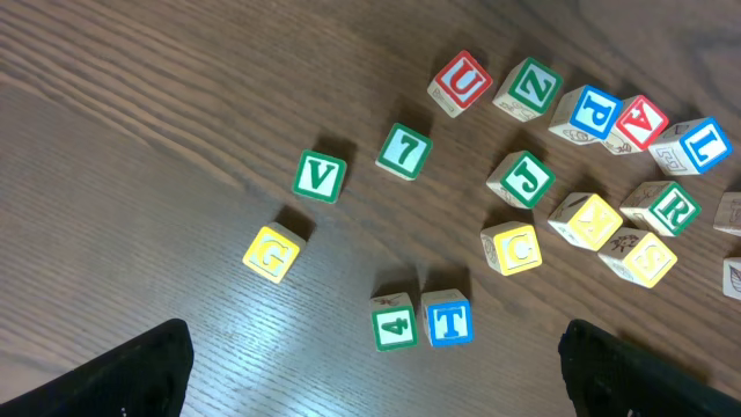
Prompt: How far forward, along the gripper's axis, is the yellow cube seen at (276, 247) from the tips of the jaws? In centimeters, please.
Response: about 14.8 centimetres

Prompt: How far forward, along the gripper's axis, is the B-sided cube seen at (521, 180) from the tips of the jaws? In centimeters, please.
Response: about 17.1 centimetres

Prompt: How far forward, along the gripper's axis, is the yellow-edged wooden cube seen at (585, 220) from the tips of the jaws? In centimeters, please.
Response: about 16.2 centimetres

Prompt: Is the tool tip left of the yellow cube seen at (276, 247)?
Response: no

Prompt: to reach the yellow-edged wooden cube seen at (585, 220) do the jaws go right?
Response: yes

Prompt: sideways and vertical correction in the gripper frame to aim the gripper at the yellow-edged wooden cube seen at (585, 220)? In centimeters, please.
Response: right: 14.9 centimetres / down: 5.1 centimetres

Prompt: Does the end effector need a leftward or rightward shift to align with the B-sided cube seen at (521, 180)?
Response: right

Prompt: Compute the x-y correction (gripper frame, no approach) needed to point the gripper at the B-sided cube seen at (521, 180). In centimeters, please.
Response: right: 10.3 centimetres / down: 2.4 centimetres

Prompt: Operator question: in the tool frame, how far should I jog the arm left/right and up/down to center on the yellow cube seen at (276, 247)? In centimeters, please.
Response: left: 6.6 centimetres / down: 6.4 centimetres

